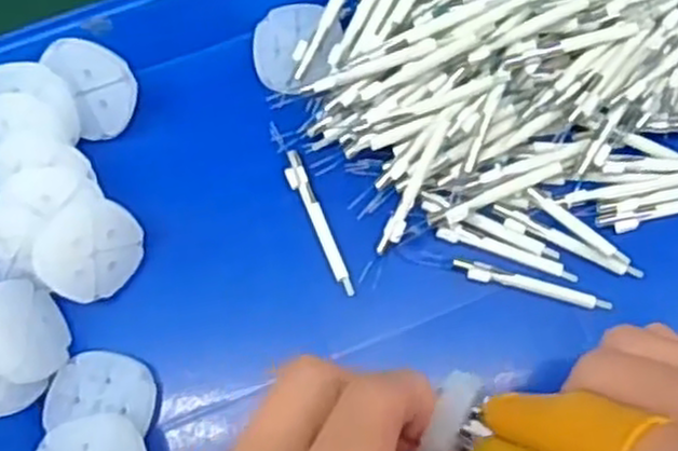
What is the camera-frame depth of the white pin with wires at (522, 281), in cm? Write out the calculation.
Opposite edges: (452, 265), (612, 308)
Real span parallel to the image plane ≈ 6.1 cm
Apparent span = sqrt((612 - 452)^2 + (308 - 265)^2) = 166 px
Focal length ≈ 810 px
Depth = focal length * real span / apparent span = 810 * 6.1 / 166 = 29.8 cm
